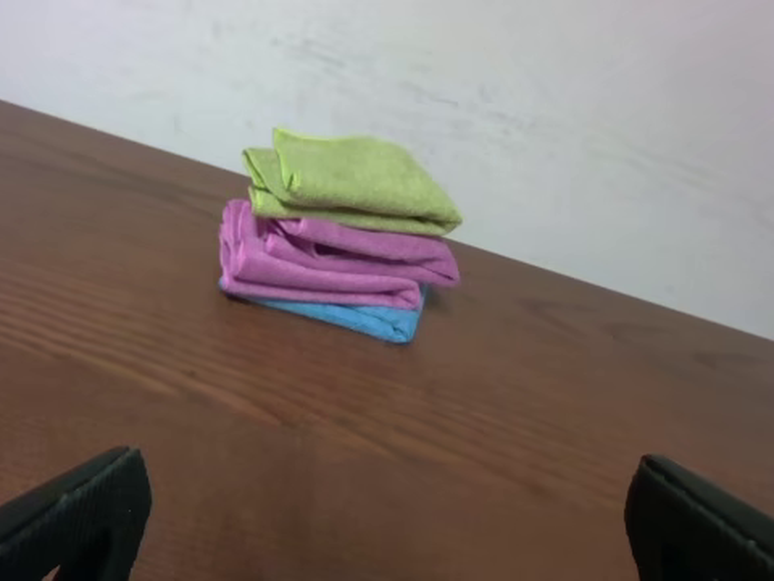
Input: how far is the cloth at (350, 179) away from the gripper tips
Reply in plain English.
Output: About 31.7 centimeters straight-line.
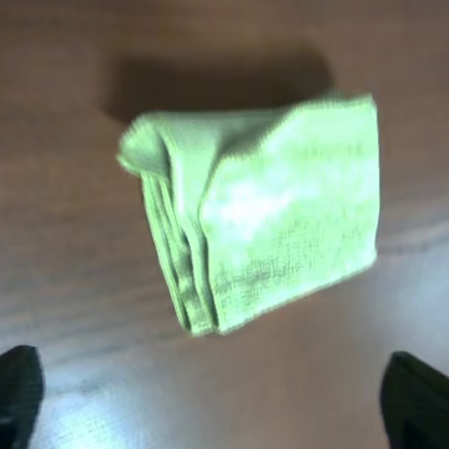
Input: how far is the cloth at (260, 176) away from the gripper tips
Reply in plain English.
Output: About 13.1 centimeters straight-line.
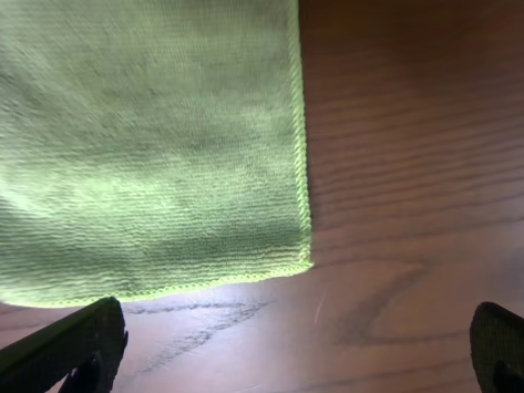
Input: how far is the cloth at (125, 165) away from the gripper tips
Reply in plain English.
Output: About 9.9 centimeters straight-line.
